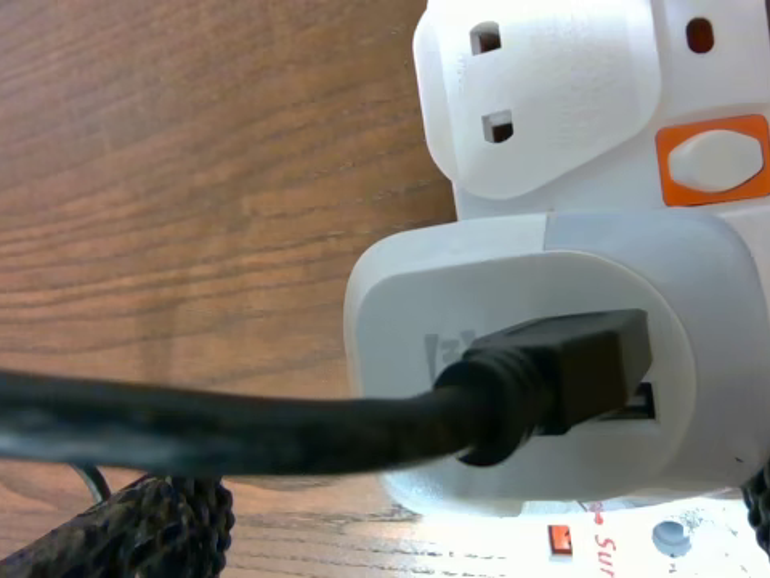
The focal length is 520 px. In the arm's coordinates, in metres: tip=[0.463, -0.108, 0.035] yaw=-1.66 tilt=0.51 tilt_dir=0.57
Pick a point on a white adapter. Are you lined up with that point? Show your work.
White adapter: pixel (602, 103)
Going straight down, the gripper lands at: (462, 478)
Error right in the image: about 0.023 m
Error up in the image: about 0.069 m
Image right, in the arm's axes = (cos(yaw), sin(yaw)) = (cos(-1.66), sin(-1.66)) = (-0.089, -0.996)
Image up, in the arm's axes = (-sin(yaw), cos(yaw)) = (0.996, -0.089)
Move = error right * image right + error up * image up = 0.023 * (-0.089, -0.996) + 0.069 * (0.996, -0.089) = (0.067, -0.029) m
New position = tip + move = (0.463, -0.108) + (0.067, -0.029) = (0.530, -0.137) m
Distance to move = sqrt(0.067^2 + (-0.029)^2) = 0.073 m
Lined up (within 0.02 m)? 0.073 >= 0.02, so no
